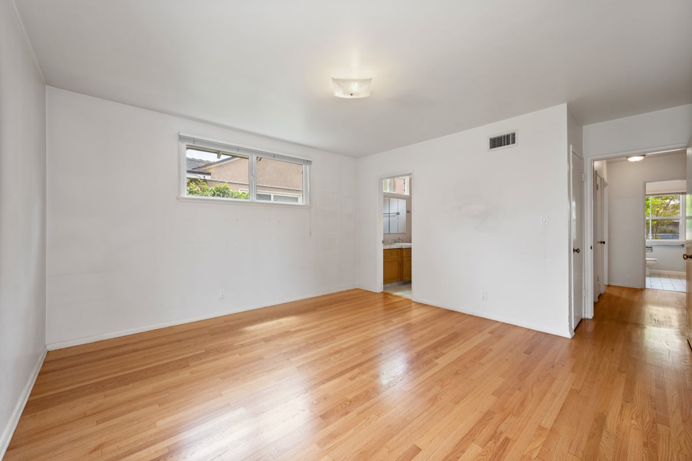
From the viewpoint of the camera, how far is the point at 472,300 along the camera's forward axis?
398cm

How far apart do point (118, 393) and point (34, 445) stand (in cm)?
53

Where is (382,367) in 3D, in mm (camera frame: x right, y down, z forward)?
(325, 1215, 2512)

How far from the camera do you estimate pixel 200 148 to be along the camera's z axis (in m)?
3.82

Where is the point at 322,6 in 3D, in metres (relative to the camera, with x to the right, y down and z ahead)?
(-0.15, -1.40, 1.76)

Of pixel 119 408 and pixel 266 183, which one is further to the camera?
pixel 266 183

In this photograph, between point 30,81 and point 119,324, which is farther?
point 119,324

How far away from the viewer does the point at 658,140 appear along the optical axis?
10.7 feet

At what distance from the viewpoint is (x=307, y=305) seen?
4480 mm

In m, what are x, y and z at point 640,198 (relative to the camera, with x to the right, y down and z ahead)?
(5.67, -0.62, 5.45)

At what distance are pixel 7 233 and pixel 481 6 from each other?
3227 mm

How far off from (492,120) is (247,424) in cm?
411

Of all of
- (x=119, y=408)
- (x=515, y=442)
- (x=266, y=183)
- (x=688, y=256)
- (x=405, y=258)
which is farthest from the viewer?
(x=405, y=258)

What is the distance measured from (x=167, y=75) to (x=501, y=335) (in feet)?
14.3

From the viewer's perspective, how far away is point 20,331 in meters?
1.97

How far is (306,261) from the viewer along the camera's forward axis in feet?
16.1

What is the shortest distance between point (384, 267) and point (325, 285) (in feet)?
4.52

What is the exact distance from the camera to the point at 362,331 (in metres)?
3.40

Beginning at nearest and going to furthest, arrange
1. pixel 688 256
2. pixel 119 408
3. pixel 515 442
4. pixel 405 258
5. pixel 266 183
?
pixel 515 442, pixel 119 408, pixel 688 256, pixel 266 183, pixel 405 258

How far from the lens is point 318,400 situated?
6.71 feet

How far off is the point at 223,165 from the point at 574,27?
3927 millimetres

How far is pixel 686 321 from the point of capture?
3.33 metres

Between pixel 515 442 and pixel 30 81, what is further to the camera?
pixel 30 81
